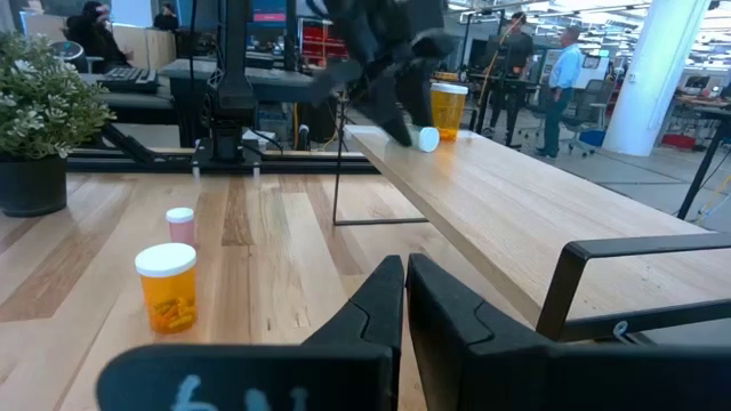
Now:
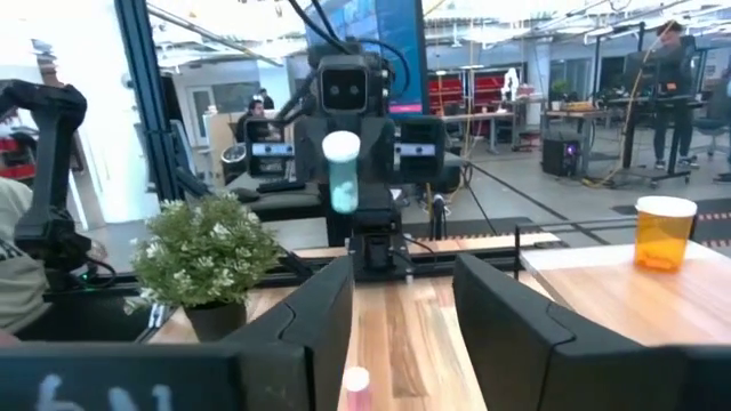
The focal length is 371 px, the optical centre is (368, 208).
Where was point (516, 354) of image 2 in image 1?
on the gripper
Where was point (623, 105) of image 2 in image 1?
[480, 80]
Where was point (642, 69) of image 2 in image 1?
[498, 50]
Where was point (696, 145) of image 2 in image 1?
[529, 125]
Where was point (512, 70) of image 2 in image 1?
hidden
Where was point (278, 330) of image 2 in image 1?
on the gripper
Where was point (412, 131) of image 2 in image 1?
moved
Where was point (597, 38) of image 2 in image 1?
[469, 16]
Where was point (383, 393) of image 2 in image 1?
[212, 243]
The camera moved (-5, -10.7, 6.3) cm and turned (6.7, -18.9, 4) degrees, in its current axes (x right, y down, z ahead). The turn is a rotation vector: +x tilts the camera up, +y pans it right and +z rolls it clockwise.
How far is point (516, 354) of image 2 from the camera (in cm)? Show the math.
Same point in image 1: it moves with the camera, so can't triangulate
Depth ≈ 6.9 cm
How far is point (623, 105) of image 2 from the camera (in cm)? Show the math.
Same point in image 1: (480, 80)
Lens distortion: small
Without the rotation = (480, 80) rotated by (-6.7, 18.9, -4) degrees = (617, 97)
Parallax in y = 97 − 105 = -8 px, too small to triangulate
Depth ≈ 440.6 cm
